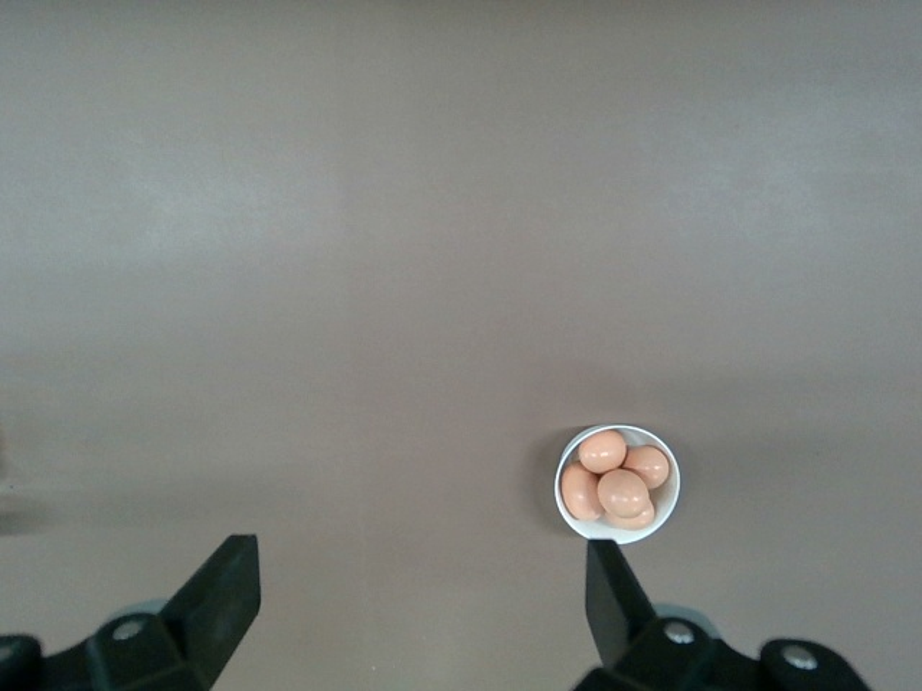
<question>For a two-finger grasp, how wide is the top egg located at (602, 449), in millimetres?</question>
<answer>46</answer>
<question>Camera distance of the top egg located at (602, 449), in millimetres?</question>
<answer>517</answer>
